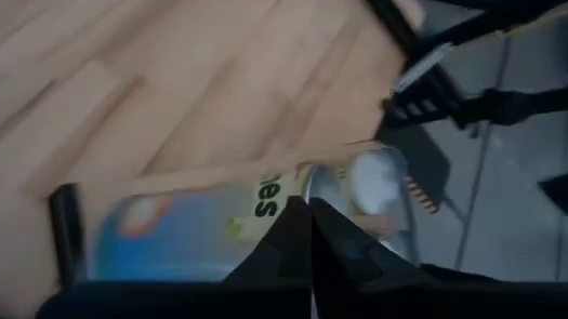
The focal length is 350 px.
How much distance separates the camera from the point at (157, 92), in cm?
48 centimetres
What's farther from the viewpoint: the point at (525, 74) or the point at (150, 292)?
the point at (525, 74)
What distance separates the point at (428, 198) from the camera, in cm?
238 centimetres
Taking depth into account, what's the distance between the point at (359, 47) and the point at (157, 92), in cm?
47 centimetres
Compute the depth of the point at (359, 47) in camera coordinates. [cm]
77 centimetres
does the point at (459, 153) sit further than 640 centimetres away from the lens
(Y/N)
N
